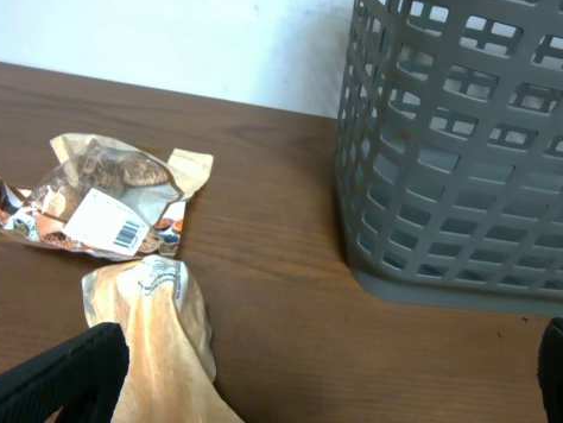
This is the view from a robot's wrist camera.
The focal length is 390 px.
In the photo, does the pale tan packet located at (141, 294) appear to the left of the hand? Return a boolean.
true
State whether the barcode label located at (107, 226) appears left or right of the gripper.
Hmm, left.
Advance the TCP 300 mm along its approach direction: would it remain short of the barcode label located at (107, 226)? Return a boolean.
false
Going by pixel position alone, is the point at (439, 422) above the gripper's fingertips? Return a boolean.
False.
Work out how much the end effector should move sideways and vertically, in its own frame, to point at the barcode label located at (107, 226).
You'd move 144 mm left and 59 mm down.
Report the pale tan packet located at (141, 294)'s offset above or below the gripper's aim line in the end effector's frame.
It's 67 mm down in the gripper's frame.
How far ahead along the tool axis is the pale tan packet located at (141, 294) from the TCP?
The pale tan packet located at (141, 294): 104 mm.
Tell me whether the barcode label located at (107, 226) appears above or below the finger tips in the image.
In the image, the barcode label located at (107, 226) is above the finger tips.
